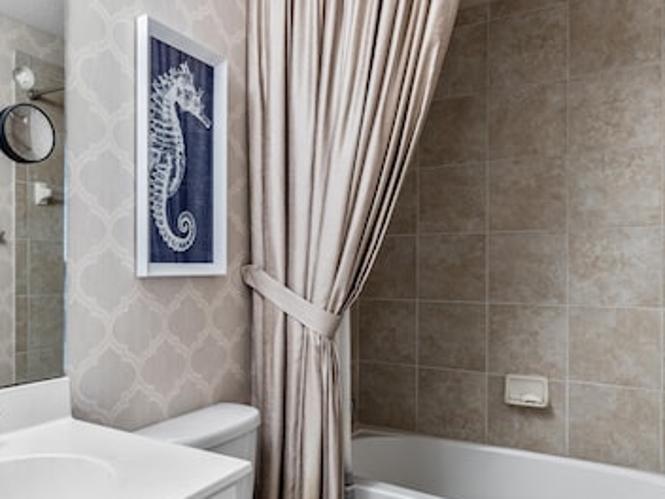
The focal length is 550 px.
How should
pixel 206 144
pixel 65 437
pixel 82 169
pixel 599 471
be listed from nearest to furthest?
pixel 65 437 < pixel 82 169 < pixel 206 144 < pixel 599 471

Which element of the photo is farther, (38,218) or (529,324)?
(529,324)

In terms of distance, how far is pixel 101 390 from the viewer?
51.8 inches

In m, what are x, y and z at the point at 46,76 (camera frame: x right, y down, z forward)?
(-0.66, -0.39, 1.22)

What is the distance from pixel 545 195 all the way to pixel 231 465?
6.20 ft

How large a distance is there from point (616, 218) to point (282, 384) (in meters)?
1.48

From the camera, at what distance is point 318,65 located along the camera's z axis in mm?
1763

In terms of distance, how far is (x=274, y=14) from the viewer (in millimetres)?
1833

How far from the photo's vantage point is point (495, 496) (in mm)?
2330

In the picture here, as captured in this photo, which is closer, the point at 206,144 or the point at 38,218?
the point at 38,218

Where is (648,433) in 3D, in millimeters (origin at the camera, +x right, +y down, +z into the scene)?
(1189, 709, 2237)

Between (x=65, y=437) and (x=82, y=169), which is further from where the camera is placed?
(x=82, y=169)

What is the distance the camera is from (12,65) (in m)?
1.16

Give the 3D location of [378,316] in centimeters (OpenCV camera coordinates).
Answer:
(21, 33, 273)

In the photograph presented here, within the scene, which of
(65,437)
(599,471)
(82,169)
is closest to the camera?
(65,437)

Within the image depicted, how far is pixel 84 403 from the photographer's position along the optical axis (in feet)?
4.19

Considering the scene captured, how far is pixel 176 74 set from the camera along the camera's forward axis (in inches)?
61.9

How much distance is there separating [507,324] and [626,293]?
1.47ft

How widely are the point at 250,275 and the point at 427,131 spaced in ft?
4.09

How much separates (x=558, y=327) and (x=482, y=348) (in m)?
0.31

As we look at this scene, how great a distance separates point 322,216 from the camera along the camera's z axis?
1.72 meters

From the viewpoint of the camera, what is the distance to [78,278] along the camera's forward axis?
127 cm

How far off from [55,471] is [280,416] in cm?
86
